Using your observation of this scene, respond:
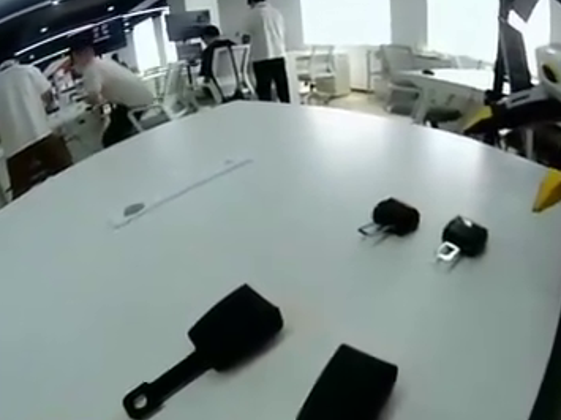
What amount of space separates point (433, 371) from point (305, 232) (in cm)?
22.7

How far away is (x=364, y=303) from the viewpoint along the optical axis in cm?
29.9

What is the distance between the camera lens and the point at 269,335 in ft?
0.883

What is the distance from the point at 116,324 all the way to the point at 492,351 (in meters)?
0.367

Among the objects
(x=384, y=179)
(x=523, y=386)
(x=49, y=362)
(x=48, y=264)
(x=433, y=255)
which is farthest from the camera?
(x=384, y=179)

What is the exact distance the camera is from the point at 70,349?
274 millimetres

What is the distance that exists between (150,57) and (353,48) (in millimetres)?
2694

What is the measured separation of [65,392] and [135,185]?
43.6 cm

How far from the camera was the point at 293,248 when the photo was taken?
1.257 feet

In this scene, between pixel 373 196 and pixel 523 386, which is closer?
pixel 523 386

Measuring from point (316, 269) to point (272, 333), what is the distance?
99mm

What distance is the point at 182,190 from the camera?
55.4 centimetres

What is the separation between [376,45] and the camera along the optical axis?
13.174 ft

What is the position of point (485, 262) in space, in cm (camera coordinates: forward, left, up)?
(33.2, -23.8, -5.1)

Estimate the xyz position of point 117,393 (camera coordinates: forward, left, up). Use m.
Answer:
(0.230, 0.143, -0.150)

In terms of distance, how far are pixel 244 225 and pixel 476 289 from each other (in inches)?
11.52

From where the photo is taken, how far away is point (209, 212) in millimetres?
476

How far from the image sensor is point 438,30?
3.502 metres

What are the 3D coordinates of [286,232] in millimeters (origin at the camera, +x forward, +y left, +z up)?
(411, -8, -28)

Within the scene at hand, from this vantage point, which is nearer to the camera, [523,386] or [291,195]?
[523,386]

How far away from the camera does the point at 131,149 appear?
0.827 m

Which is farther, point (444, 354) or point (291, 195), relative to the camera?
point (291, 195)

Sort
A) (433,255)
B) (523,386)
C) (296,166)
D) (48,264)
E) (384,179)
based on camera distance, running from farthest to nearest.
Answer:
(296,166)
(384,179)
(48,264)
(433,255)
(523,386)
